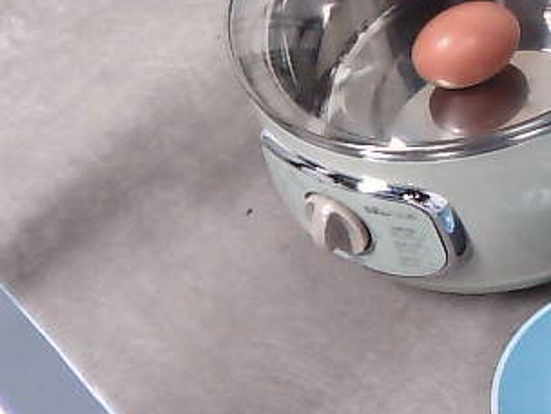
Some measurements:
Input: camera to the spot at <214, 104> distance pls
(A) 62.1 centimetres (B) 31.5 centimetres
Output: (A) 62.1 centimetres
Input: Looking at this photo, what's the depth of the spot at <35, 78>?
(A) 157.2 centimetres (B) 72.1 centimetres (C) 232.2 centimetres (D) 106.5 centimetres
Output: (B) 72.1 centimetres
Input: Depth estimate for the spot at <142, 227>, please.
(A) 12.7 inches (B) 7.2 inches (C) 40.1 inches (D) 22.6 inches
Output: (D) 22.6 inches
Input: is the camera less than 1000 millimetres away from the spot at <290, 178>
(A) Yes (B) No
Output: (A) Yes
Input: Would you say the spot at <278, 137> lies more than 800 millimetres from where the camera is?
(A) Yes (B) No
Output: (B) No
